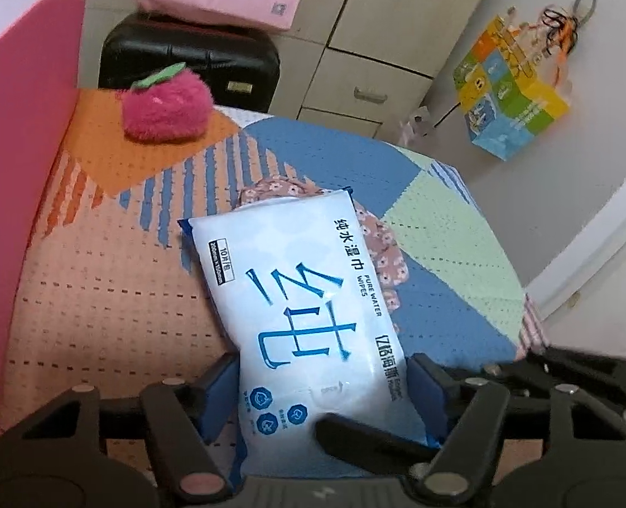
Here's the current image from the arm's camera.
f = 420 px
How far is the desk at pixel (451, 256) located from pixel (365, 67)?
About 0.885 m.
How far is pixel (434, 44) located from pixel (619, 434)?
About 1.141 m.
How far is pixel (4, 35) located from pixel (205, 291)?
About 0.143 m.
How far is pixel (504, 423) located from pixel (131, 276)?
About 0.165 m.
For this image, determine the depth of the desk at pixel (451, 256).
About 0.285 m.
What distance is pixel (205, 291) from the camera at?
About 0.193 m.
Which one is closer up, pixel (434, 44) or pixel (619, 434)?
Pixel (619, 434).
